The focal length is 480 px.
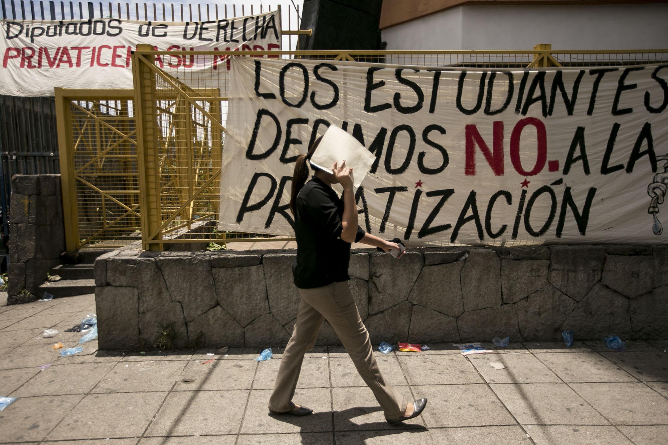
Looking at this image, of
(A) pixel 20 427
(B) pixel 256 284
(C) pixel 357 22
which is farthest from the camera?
(C) pixel 357 22

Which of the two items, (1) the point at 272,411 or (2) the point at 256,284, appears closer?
(1) the point at 272,411

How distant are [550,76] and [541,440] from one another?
3.19 m

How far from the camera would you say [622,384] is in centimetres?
371

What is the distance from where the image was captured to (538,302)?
4574 mm

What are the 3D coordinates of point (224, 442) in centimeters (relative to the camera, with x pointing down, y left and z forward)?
(137, 68, 301)

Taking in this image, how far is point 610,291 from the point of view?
4586 mm

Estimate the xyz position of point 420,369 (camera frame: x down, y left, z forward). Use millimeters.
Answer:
(1222, -716, 4020)

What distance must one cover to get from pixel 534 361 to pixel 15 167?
24.8 ft

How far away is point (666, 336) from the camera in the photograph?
4629mm

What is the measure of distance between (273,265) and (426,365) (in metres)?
1.60

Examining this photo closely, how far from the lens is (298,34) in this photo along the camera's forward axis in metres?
8.84

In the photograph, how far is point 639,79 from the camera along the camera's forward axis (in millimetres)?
4551

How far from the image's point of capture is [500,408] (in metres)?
3.39

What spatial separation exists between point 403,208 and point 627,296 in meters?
2.29

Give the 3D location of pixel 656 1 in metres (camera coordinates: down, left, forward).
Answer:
(-3.19, -4.64, 6.98)

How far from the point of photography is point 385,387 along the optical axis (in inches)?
121

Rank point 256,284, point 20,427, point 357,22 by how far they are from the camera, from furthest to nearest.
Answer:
point 357,22 > point 256,284 > point 20,427

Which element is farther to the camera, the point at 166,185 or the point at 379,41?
the point at 379,41

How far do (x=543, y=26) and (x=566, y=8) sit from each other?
1.39 feet

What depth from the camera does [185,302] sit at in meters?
4.44

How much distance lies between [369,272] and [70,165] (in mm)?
4898

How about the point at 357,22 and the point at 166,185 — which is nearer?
the point at 166,185
